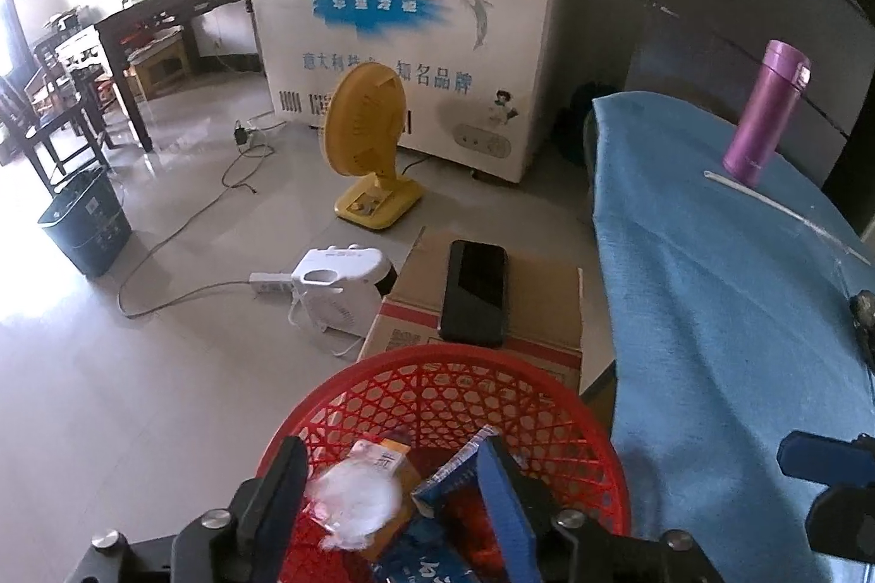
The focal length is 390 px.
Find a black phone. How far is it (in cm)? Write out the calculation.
Location: (472, 290)
Opposite edges: (445, 289), (507, 298)
Apparent size = sqrt((507 - 445)**2 + (298 - 289)**2) = 63 px
Actual size ~ 7.1 cm
Distance = focal length * actual size / apparent size = 390 * 7.1 / 63 = 44.0 cm
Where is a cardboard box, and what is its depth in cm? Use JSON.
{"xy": [542, 290], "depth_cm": 43.4}
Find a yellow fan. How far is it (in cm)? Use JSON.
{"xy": [368, 144], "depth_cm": 90.9}
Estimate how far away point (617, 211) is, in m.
0.250
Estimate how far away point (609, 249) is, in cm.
24.7
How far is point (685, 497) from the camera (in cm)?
18.4
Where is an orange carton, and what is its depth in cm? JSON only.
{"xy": [391, 461], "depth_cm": 24.7}
